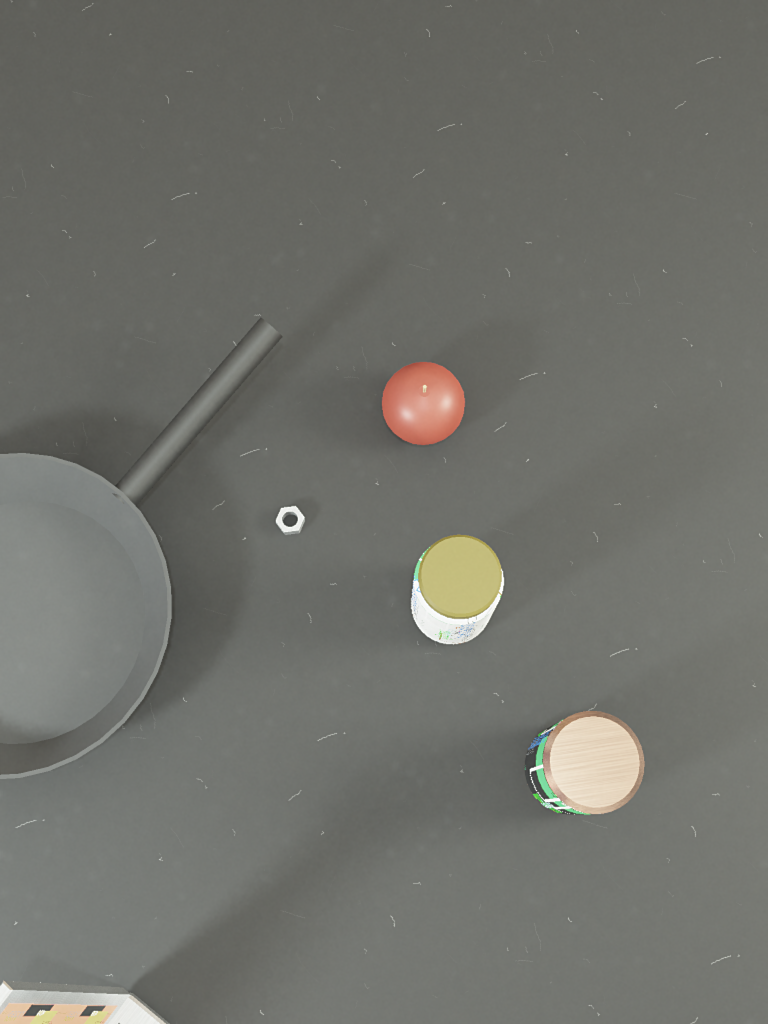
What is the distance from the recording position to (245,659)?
37.87 inches

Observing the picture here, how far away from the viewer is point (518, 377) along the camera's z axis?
3.328 ft

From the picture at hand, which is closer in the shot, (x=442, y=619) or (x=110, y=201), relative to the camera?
(x=442, y=619)

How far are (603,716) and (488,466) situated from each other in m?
0.245

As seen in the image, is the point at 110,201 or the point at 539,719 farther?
the point at 110,201

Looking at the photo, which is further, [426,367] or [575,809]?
[426,367]

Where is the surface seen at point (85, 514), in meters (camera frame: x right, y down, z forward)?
(-0.231, 0.002, 0.984)

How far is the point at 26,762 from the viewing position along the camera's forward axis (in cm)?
91.3

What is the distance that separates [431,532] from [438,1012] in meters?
0.349

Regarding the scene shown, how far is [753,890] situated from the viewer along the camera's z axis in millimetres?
922

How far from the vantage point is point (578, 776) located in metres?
0.822

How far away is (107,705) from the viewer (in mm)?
948

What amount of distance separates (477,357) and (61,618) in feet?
1.258

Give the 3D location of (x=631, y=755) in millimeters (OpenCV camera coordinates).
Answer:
(161, 158, 825)

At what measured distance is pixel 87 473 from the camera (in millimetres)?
950

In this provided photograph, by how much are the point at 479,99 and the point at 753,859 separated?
647 millimetres

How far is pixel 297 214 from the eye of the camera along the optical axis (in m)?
1.048

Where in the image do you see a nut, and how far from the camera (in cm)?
(288, 512), 98.2 cm
